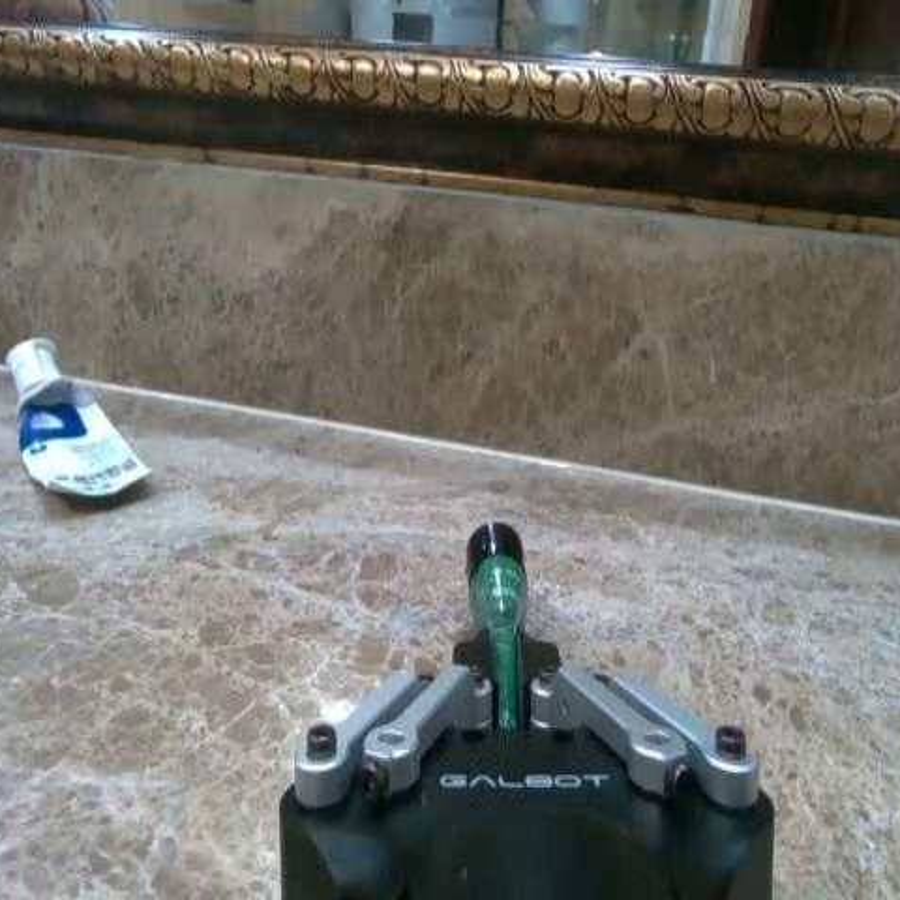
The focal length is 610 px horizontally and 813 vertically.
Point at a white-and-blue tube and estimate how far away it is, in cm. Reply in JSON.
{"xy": [70, 432], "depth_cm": 37.3}
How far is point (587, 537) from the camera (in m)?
0.33
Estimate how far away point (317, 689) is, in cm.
22.7
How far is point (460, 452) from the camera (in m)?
0.40
